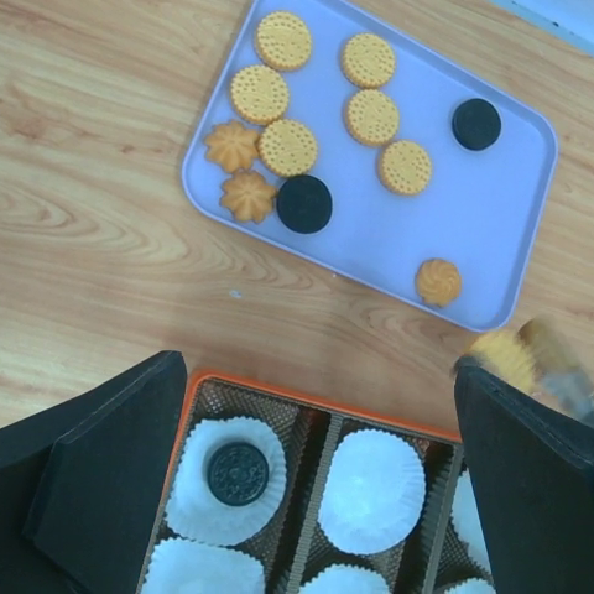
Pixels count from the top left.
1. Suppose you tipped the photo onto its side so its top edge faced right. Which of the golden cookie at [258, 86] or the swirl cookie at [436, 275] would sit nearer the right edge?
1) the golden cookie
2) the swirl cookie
1
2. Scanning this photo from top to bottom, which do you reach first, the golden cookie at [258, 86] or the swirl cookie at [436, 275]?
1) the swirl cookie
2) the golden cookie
2
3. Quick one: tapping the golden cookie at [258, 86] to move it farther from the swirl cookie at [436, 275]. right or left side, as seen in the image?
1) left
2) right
2
